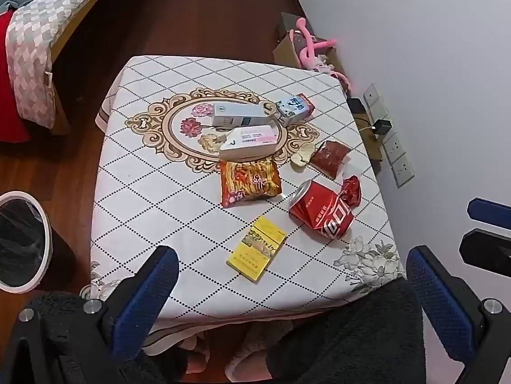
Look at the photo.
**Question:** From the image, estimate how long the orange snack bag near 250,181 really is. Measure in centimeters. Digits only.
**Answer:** 10.2

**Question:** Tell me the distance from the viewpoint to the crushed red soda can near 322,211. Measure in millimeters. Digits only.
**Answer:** 460

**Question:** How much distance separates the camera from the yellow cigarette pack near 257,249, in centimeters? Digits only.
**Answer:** 41.8

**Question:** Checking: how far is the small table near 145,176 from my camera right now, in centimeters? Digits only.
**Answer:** 42.2

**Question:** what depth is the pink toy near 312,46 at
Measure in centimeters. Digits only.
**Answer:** 125.9

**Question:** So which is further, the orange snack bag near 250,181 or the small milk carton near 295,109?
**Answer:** small milk carton

